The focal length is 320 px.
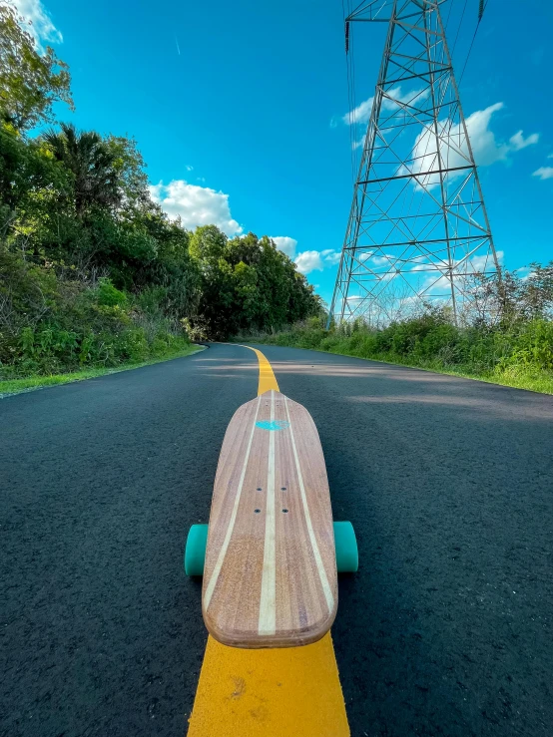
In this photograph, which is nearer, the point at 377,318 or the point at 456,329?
the point at 456,329

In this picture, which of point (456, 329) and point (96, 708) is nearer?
point (96, 708)

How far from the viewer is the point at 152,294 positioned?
15969 mm

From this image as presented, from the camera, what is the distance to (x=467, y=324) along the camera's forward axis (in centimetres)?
680

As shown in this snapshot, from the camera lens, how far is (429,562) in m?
0.96

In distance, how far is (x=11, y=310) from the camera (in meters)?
5.48

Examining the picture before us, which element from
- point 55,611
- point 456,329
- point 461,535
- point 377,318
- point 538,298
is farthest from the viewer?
point 377,318

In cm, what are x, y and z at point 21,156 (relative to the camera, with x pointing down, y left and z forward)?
(-714, 856, 1074)

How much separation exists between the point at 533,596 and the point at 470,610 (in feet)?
0.64

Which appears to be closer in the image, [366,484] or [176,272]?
[366,484]

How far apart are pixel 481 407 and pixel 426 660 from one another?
2854mm

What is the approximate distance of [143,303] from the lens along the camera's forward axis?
14.9 m

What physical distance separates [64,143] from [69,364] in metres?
13.4

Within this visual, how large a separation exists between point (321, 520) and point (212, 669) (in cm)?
40

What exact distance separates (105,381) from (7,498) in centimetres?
360

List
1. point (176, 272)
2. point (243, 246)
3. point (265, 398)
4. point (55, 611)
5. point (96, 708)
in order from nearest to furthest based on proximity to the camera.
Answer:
point (96, 708) → point (55, 611) → point (265, 398) → point (176, 272) → point (243, 246)

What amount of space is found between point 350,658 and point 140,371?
6091 mm

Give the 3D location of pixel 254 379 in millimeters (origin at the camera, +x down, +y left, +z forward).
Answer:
(161, 330, 4703)

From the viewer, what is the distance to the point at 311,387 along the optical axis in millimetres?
4066

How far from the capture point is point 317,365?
281 inches

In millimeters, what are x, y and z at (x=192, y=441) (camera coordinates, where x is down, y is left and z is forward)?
(466, 540, 2047)

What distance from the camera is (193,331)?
29594 millimetres

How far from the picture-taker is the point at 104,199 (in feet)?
50.0
